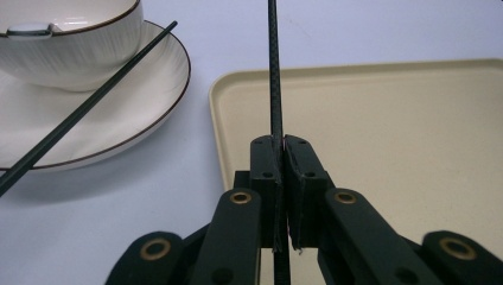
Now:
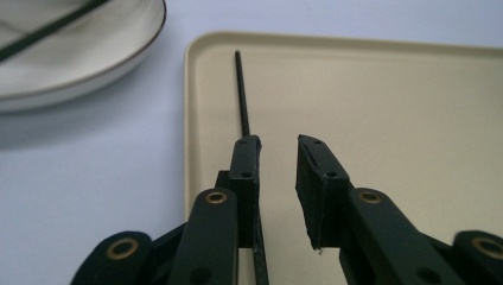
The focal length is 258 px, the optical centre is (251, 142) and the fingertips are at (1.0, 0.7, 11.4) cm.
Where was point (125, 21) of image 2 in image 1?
[151, 69]
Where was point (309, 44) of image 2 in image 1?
[313, 73]
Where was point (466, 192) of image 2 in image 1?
[465, 199]
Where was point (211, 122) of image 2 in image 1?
[239, 149]
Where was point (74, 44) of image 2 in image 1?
[115, 98]
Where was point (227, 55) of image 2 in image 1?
[244, 91]
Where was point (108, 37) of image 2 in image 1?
[141, 88]
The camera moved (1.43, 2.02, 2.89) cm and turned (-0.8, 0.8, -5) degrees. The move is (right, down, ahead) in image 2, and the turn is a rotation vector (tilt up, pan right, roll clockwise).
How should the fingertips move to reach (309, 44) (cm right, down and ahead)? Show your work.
In image 1: (313, 73)
Lens distortion: small
Without the rotation = (313, 73) rotated by (0.8, -0.8, 5) degrees = (315, 75)
Parallax in y = 75 − 44 = 31 px
Pixels from centre = 75 − 142 = -67 px
Depth = (focal length × move down − pixels from centre × move ahead) / parallax = (258 × 2.02 − (-67) × 2.89) / 31 = (521.16 − (-193.63)) / 31 = 714.79 / 31 = 23.1 cm
Right of the camera = (x − centre x) × depth / focal length = (309 − 251) × 23.1 / 258 = 5.2 cm
Down from the camera = (y − centre y) × depth / focal length = (44 − 142) × 23.1 / 258 = -8.8 cm
Offset = (right, down, depth) − fingertips = (5.2, -8.8, 23.1) − (1.0, 0.7, 11.4) = (4.2, -9.5, 11.7) cm
Is that point where the fingertips would close? no
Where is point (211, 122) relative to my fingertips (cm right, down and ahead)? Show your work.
In image 1: (239, 149)
Lens distortion: small
Without the rotation = (239, 149) rotated by (0.8, -0.8, 5) degrees = (235, 144)
Parallax in x = 235 − 211 = 24 px
Pixels from centre = 235 − 251 = -16 px
Depth = (focal length × move right − pixels from centre × move ahead) / parallax = (258 × 1.43 − (-16) × 2.89) / 24 = (368.94 − (-46.24)) / 24 = 415.18 / 24 = 17.3 cm
Right of the camera = (x − centre x) × depth / focal length = (211 − 251) × 17.3 / 258 = -2.7 cm
Down from the camera = (y − centre y) × depth / focal length = (122 − 142) × 17.3 / 258 = -1.3 cm
Offset = (right, down, depth) − fingertips = (-2.7, -1.3, 17.3) − (1.0, 0.7, 11.4) = (-3.7, -2.0, 5.9) cm
Is that point where the fingertips would close? no
